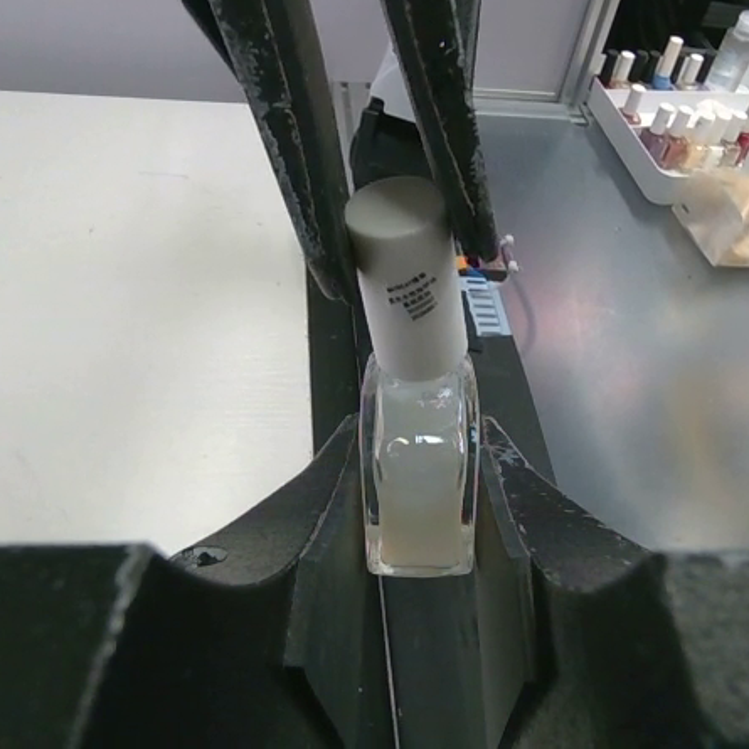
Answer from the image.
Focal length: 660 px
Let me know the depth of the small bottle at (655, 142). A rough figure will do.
~0.73 m.

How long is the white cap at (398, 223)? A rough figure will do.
~0.04 m.

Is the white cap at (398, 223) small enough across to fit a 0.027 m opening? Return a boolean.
True

